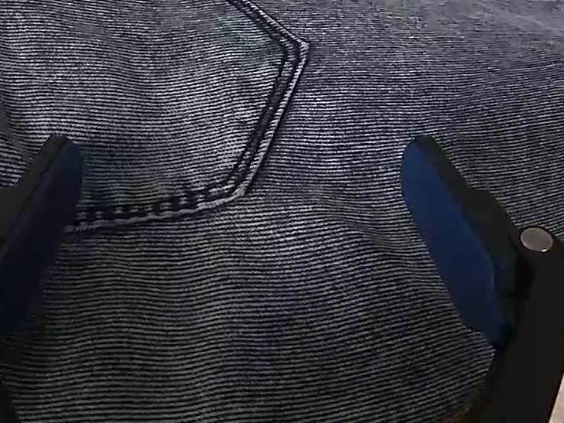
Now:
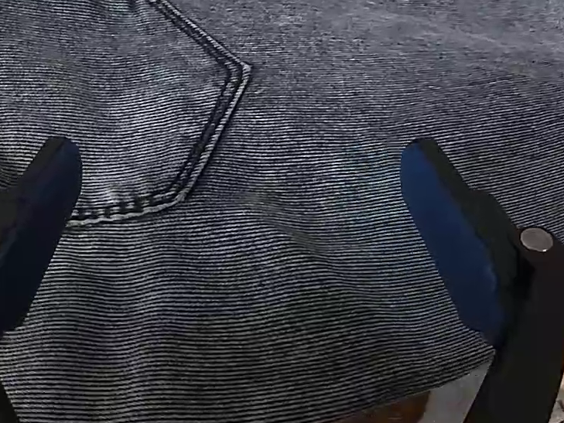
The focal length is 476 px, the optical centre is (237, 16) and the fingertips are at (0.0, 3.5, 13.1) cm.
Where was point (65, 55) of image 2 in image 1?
[103, 30]
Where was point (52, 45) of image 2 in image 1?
[87, 18]
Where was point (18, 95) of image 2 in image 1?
[51, 75]
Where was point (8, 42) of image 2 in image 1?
[38, 15]
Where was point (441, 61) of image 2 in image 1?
[497, 41]
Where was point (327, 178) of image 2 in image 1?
[394, 166]
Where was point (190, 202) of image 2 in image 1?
[251, 197]
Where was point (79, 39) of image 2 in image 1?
[118, 11]
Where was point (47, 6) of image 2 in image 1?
out of view
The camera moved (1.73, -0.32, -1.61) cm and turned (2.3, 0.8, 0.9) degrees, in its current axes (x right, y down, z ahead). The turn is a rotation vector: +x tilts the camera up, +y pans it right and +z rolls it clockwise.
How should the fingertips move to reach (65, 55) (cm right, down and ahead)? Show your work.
In image 1: (103, 30)
Lens distortion: too large to triangulate
Depth by eye: about 16.2 cm
Right of the camera: about -6.2 cm
Down from the camera: about 1.4 cm
Offset = (right, down, depth) - fingertips = (-6.2, 1.4, 16.2) - (0.0, 3.5, 13.1) = (-6.2, -2.1, 3.1) cm
Is that point where the fingertips would close? no
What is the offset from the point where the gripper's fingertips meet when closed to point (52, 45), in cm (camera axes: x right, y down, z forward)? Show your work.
In image 1: (87, 18)
Lens distortion: too large to triangulate
Depth by eye: about 16.3 cm
Right of the camera: about -6.7 cm
Down from the camera: about 1.0 cm
Offset = (right, down, depth) - fingertips = (-6.7, 1.0, 16.3) - (0.0, 3.5, 13.1) = (-6.7, -2.5, 3.2) cm
Is that point where the fingertips would close? no
